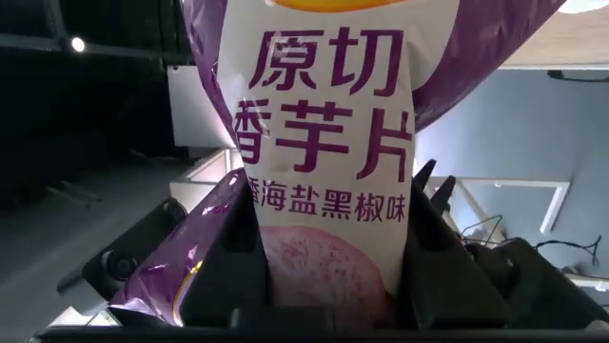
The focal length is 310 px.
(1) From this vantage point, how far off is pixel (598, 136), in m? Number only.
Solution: 1.37
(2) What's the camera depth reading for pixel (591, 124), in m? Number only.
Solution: 1.40
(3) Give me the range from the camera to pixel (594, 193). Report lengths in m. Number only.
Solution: 1.37
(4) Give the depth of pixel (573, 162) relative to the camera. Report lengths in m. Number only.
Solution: 1.50
